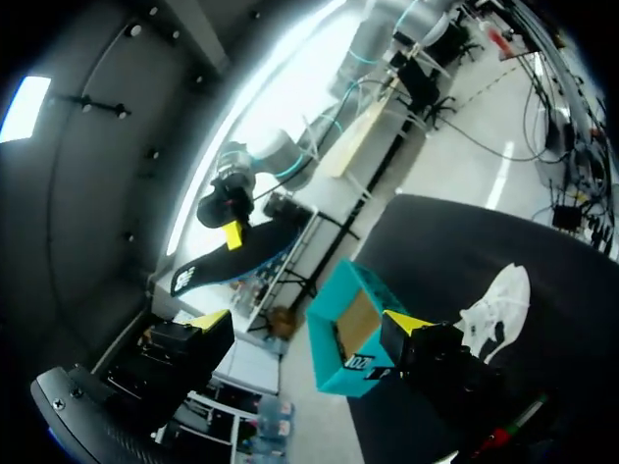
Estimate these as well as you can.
**Is the surface at (279, 226) less than 0.2m from the camera? Reply YES or NO.**
NO.

**What is the distance between the camera and the surface at (408, 137), in m? Just the number.**
2.89

**Which is closer: the surface at (410, 253), the surface at (365, 206)?**
surface at (410, 253)

**Can you tell how far the surface at (208, 147) is from the camera, in m? Just the number.**
2.53

**What distance separates the surface at (331, 317) from the camera, in m? Just the number.**
0.84

